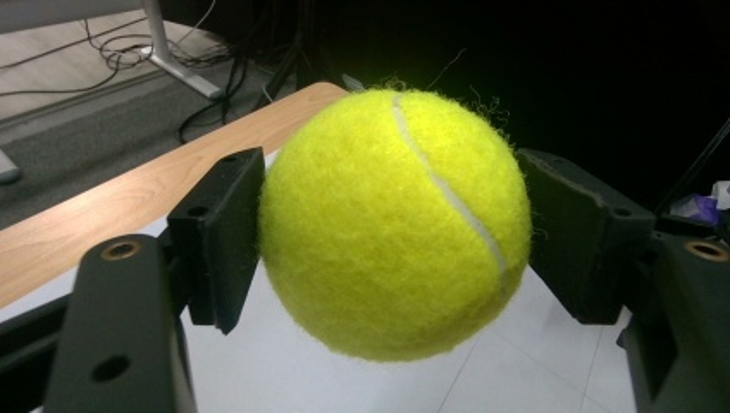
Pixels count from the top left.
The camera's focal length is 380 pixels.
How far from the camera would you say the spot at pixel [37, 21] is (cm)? 136.9
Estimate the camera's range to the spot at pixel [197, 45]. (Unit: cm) 197.8
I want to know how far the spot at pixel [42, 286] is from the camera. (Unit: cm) 29.7
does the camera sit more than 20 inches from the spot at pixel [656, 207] yes
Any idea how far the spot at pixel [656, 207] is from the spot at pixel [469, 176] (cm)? 104.5
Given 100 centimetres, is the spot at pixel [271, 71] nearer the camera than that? no
